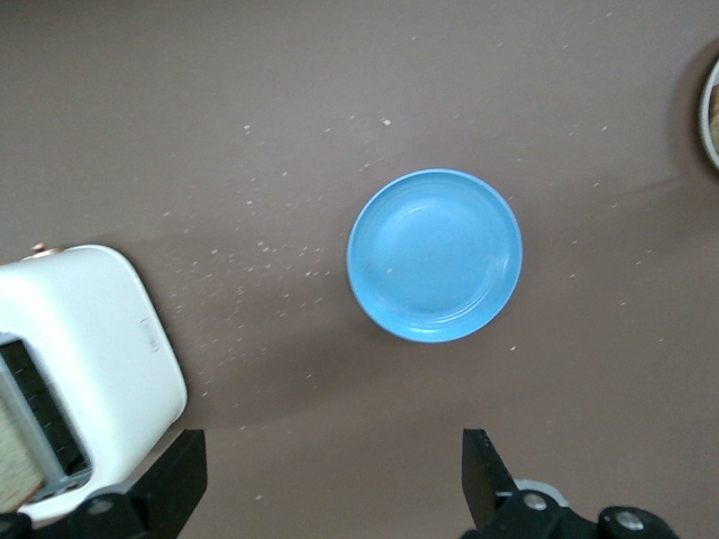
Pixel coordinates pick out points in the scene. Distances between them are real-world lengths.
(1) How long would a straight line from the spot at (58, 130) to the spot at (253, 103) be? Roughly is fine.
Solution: 8 inches
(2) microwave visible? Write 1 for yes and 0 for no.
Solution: 0
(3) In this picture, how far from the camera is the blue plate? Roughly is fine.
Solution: 20 inches
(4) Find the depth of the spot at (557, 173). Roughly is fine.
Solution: 20 inches
